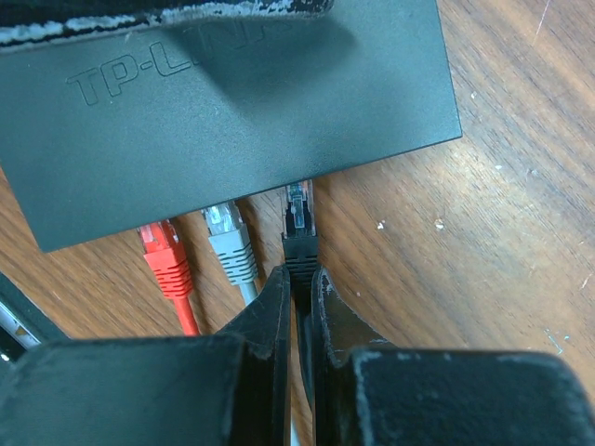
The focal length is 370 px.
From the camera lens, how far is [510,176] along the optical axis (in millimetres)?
130

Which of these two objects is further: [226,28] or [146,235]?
[146,235]

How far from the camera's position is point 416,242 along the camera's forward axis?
142 mm

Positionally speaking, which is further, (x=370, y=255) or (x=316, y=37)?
(x=370, y=255)

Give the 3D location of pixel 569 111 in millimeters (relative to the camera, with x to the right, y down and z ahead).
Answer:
(89, -40, 122)

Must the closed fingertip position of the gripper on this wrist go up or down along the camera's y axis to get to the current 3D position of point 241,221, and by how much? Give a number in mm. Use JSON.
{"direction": "up", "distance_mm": 21}

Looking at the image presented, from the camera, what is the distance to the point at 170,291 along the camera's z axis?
151 millimetres

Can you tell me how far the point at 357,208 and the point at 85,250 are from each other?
126mm

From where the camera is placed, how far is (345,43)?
105mm

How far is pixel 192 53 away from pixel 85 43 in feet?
0.118

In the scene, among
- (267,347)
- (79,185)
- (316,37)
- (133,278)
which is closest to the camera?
(267,347)

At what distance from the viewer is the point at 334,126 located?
0.368 feet

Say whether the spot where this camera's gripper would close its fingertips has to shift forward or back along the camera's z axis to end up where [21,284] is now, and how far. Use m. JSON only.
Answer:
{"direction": "forward", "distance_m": 0.030}

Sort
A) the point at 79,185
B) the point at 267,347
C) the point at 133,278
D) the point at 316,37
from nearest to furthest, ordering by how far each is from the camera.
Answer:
the point at 267,347 → the point at 316,37 → the point at 79,185 → the point at 133,278

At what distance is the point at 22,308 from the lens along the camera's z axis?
0.207 m

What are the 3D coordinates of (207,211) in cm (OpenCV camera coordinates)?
(-3.6, -0.7, 13.7)

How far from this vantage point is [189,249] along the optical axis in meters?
0.159

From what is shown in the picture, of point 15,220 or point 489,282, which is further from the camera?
point 15,220

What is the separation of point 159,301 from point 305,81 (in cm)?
11.9

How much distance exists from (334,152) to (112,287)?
126 mm

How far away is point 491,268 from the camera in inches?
5.50

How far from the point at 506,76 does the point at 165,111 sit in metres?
0.114

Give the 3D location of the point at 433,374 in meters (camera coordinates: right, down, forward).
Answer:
(0.011, 0.013, 0.032)

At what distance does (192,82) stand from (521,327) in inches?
5.95

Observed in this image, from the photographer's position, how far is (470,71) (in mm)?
123

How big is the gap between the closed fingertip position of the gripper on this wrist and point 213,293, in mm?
43

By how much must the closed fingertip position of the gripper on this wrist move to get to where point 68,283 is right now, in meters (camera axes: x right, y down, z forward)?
(-0.113, 0.009, 0.025)
